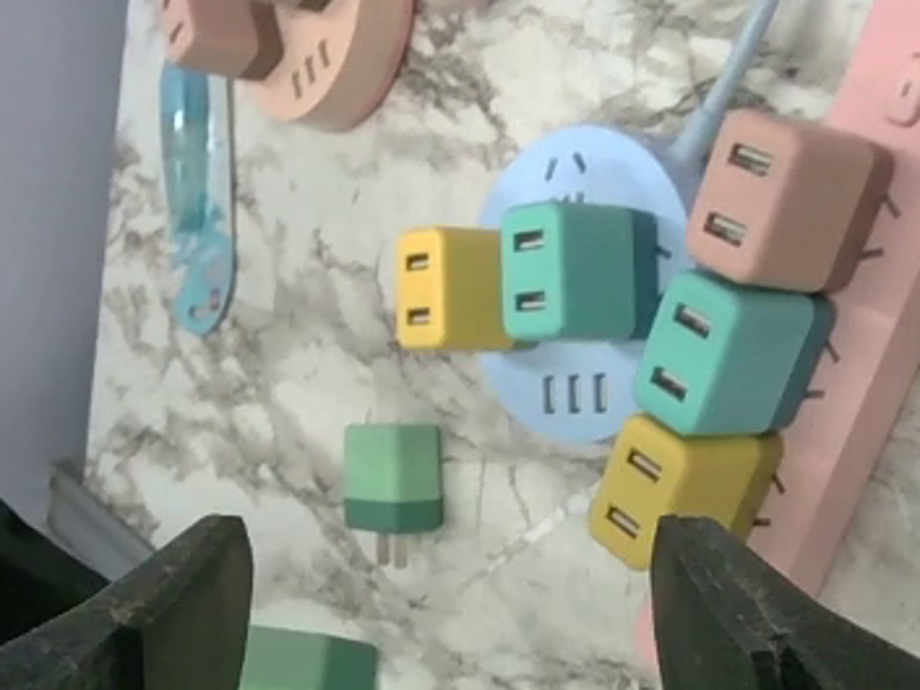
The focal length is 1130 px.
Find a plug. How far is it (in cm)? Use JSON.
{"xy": [793, 188], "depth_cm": 27.2}
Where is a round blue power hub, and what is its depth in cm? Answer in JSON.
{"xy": [564, 384], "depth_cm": 38.8}
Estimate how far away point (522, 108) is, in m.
0.441
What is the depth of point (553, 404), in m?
0.393
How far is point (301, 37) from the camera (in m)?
0.503
